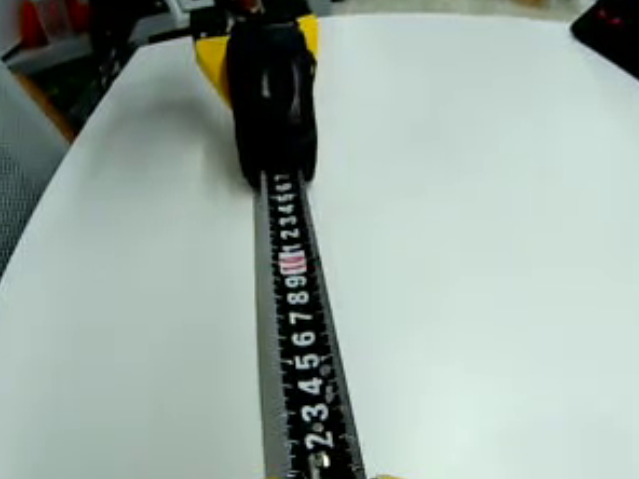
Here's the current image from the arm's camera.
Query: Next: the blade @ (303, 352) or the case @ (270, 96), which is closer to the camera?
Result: The blade
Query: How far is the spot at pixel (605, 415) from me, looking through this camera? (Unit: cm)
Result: 14.0 centimetres
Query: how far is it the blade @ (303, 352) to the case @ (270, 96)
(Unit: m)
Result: 0.135 metres
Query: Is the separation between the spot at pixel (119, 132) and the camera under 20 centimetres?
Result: No
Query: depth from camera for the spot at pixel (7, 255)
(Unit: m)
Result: 0.260 metres
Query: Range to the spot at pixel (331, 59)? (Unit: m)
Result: 0.420 metres
